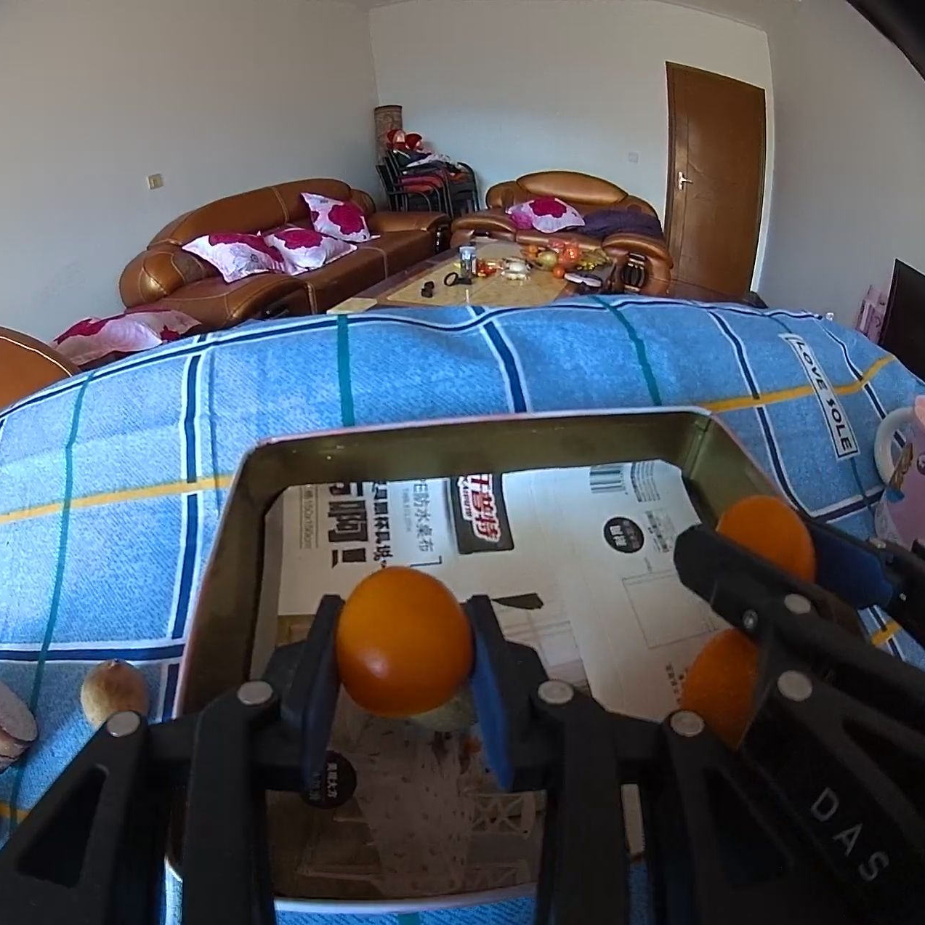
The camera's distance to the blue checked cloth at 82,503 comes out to 18.6 cm.
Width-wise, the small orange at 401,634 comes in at 3.1 cm.
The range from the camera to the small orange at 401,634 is 9.4 cm.
